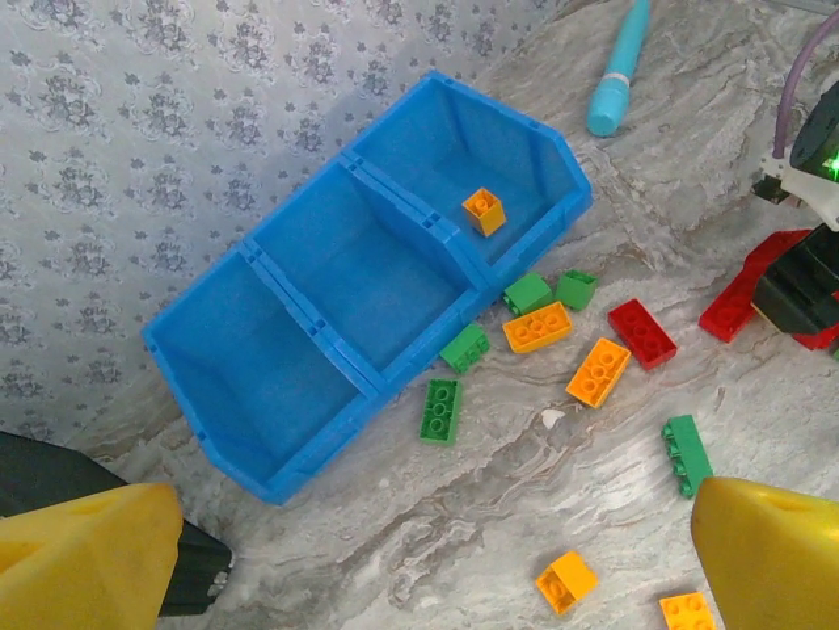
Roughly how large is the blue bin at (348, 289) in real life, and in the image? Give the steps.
True size ≈ 45.6 cm
Endpoints: (195, 432), (537, 122)
Size in the image = √((537 − 195)² + (432 − 122)²) = 462 px
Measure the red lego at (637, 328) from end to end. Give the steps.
True size ≈ 6.5 cm
Endpoints: (621, 306), (663, 361)
Size in the image = √((663 − 621)² + (361 − 306)²) = 69 px
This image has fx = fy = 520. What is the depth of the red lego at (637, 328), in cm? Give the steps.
Depth = focal length × true size / size in the image = 520 × 6.5 / 69 = 49.0 cm
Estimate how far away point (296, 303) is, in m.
0.52
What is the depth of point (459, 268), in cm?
51.4
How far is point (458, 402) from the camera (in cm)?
51.7
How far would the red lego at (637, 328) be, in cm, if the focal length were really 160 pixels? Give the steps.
Depth = focal length × true size / size in the image = 160 × 6.5 / 69 = 15.1 cm
